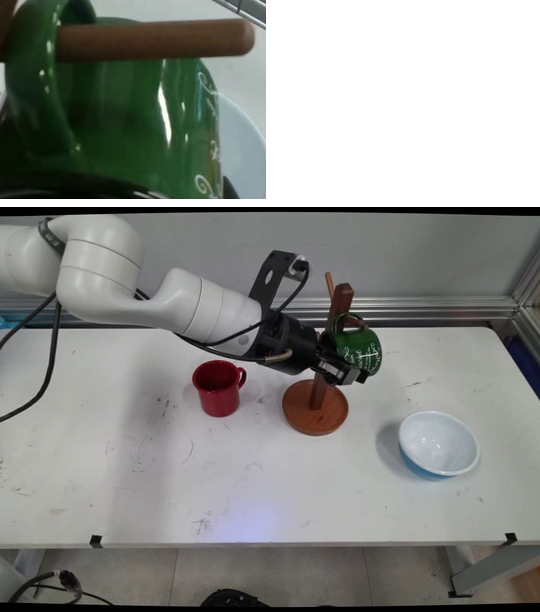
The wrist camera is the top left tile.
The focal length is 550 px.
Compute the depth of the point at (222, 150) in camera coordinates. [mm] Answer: 487 mm
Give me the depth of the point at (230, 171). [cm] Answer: 47.8 cm
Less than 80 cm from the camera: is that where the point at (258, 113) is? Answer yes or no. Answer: yes
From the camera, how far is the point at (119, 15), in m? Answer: 0.631 m
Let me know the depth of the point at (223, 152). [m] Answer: 0.487 m
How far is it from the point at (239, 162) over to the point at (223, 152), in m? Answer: 0.018 m
